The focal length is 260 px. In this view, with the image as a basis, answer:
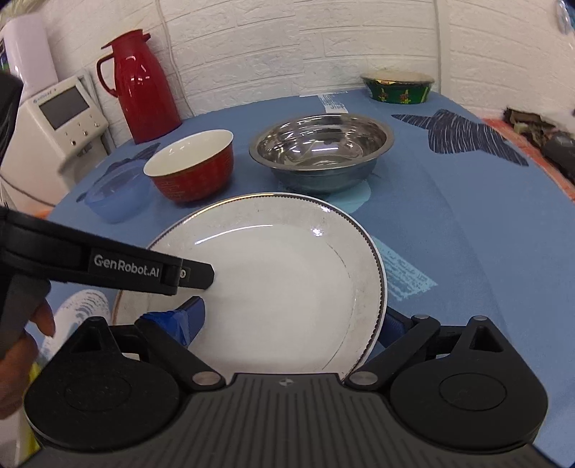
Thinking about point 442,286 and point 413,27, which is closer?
point 442,286

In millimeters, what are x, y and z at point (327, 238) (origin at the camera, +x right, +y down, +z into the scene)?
(24, 2, 163)

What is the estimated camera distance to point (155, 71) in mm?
503

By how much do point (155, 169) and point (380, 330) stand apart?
286mm

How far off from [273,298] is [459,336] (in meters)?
0.104

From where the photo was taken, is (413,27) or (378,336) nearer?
(378,336)

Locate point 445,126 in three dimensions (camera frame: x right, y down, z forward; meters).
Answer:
(0.254, -0.173, 0.352)

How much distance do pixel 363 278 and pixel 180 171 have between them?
0.193m

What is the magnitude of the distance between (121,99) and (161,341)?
68.3cm

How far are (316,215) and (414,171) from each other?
0.542ft

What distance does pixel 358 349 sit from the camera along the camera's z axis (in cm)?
10.6

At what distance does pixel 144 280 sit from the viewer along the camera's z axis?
4.03 inches

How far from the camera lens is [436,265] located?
17.4cm

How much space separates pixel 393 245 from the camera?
19.6 cm

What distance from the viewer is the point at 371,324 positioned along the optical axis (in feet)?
0.361

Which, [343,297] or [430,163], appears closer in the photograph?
[343,297]

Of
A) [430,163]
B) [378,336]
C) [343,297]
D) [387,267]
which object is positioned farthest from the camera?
[430,163]

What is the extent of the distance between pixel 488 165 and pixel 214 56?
628 mm

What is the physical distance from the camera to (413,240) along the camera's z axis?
0.195 meters

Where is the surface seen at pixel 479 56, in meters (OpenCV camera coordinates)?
(0.512, -0.473, 0.452)

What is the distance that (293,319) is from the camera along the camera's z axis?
0.143m

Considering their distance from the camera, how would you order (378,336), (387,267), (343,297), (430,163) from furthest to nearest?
(430,163) → (387,267) → (343,297) → (378,336)

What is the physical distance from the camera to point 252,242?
0.595 feet
